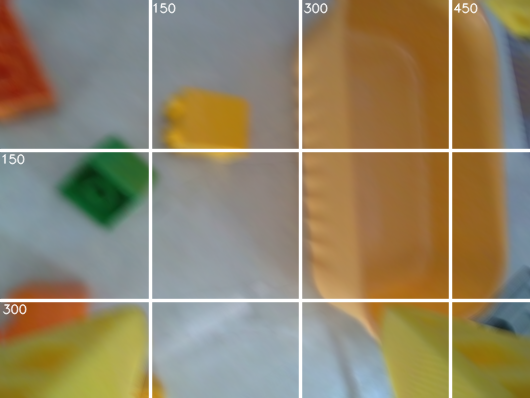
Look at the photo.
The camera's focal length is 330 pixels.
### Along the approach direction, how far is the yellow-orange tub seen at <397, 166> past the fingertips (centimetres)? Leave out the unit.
21.0

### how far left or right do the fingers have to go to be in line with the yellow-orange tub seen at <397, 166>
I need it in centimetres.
12.5 to the right

